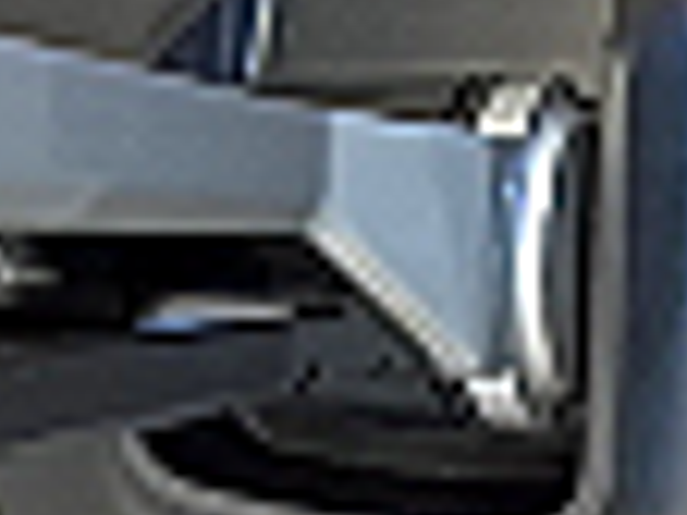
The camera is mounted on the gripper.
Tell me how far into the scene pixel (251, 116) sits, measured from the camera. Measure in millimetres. 248
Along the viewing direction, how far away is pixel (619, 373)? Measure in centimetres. 36.8
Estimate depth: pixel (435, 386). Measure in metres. 0.352
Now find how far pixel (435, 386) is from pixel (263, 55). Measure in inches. 9.2
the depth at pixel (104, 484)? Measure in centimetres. 51.3
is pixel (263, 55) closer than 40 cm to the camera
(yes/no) No
